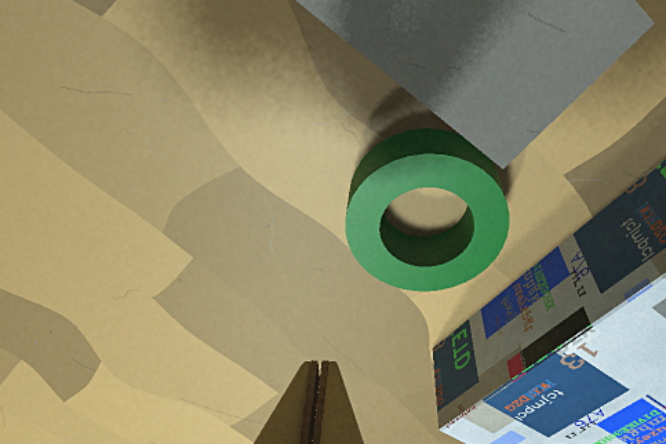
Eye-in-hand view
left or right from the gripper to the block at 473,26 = right
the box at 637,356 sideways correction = right by 10.0 centimetres
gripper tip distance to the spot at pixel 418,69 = 7.0 centimetres
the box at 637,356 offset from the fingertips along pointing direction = 3.8 centimetres
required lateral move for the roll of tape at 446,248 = right
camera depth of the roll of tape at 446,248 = 19.1 centimetres
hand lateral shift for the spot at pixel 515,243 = right by 6.6 centimetres
